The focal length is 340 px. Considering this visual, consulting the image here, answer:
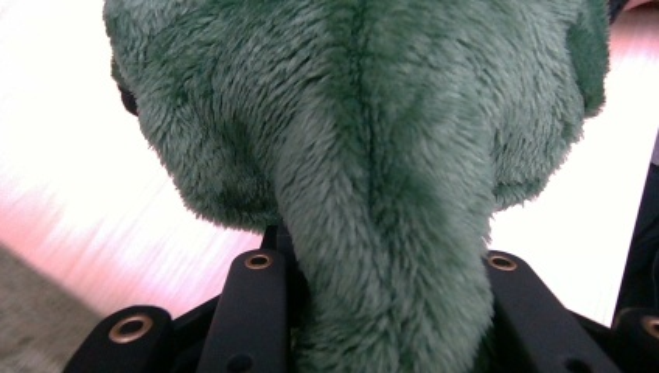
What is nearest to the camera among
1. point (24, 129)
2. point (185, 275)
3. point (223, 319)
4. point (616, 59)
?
point (223, 319)

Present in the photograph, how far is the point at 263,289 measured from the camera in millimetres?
68

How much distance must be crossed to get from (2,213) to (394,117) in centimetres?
32.2

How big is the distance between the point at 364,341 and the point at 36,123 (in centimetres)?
33.6

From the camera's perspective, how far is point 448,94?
2.69 inches

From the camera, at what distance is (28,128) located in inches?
10.78

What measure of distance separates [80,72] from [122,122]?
0.065 meters

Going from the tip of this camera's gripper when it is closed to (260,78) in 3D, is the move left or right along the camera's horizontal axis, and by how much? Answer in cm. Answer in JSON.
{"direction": "left", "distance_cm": 2.5}

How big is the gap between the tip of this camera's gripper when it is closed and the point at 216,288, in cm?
17.1

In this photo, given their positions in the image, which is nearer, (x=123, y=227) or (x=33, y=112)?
(x=123, y=227)

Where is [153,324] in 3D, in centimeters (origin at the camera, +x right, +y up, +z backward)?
(-3.2, -2.5, -6.1)

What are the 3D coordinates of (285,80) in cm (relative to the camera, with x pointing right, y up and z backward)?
(-0.9, 2.3, -7.1)

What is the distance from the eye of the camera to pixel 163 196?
26.0 cm

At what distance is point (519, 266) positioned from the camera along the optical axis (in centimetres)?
7.7

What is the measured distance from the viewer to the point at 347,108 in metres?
0.068

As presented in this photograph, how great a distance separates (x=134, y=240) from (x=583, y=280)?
33.9cm

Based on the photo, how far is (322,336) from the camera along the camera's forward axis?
67mm

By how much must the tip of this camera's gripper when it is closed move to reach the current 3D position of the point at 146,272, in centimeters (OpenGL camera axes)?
(-14.2, -5.5, -13.0)

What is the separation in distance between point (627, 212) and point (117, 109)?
16.79 inches

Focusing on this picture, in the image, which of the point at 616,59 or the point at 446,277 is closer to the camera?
the point at 446,277

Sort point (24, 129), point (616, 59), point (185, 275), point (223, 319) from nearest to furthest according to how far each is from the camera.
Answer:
point (223, 319), point (185, 275), point (24, 129), point (616, 59)

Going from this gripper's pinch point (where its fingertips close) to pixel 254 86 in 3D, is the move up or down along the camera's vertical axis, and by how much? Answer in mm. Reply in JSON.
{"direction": "up", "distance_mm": 30}

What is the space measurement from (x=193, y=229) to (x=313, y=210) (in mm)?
212

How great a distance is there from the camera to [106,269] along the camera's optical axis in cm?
24.3

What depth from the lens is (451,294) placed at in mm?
62

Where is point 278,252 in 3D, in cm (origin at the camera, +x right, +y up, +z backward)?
(-1.3, -1.6, -8.3)

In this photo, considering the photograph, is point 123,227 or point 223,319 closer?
point 223,319
